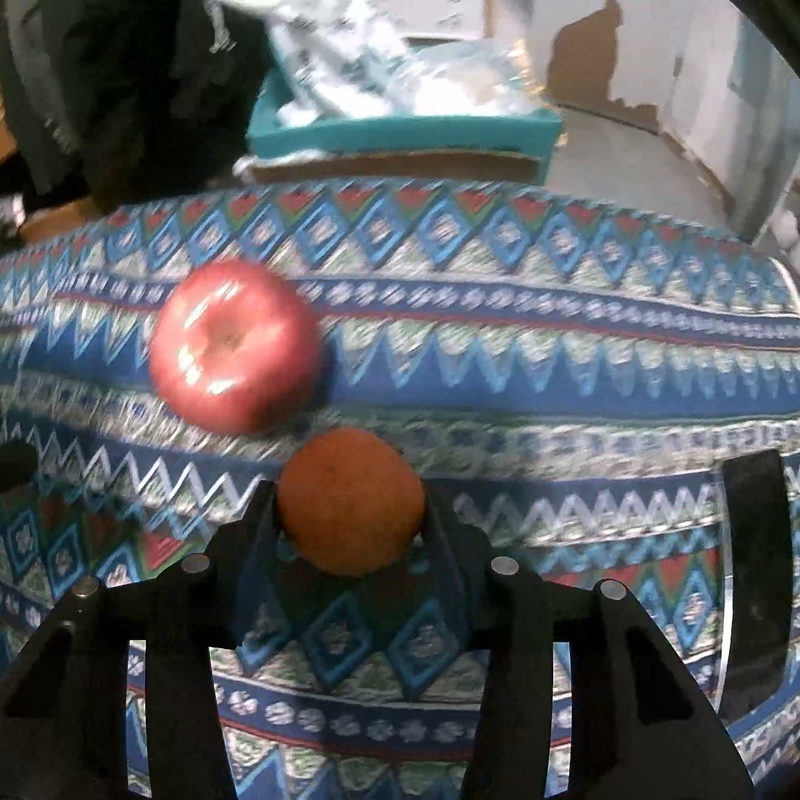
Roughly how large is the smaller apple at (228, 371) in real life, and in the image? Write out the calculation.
Physical size ~ 6.3 cm
Endpoints: (207, 430), (266, 269)
Size in pixels = sqrt((266 - 207)**2 + (430 - 269)**2) = 171 px
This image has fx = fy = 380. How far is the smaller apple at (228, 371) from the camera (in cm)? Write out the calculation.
Distance from the camera = focal length * physical size / size in pixels = 380 * 6.3 / 171 = 14.0 cm
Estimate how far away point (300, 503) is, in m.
0.10
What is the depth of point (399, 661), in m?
0.12
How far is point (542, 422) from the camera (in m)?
0.16
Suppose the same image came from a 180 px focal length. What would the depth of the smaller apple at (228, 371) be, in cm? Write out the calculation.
Distance from the camera = focal length * physical size / size in pixels = 180 * 6.3 / 171 = 6.6 cm
